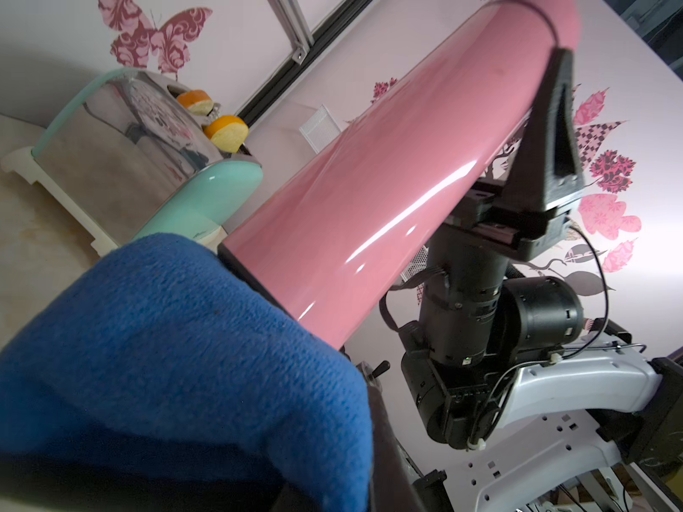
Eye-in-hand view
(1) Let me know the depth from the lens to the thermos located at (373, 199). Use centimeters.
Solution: Around 10.4 cm.
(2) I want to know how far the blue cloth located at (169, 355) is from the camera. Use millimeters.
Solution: Around 63 mm.
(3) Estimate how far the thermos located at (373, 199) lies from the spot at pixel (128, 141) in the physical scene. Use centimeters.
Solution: Around 36.0 cm.
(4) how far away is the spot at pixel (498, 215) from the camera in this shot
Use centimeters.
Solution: Around 17.1 cm.
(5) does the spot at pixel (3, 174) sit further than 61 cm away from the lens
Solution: No.
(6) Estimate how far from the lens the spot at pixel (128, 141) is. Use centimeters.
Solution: Around 33.0 cm.
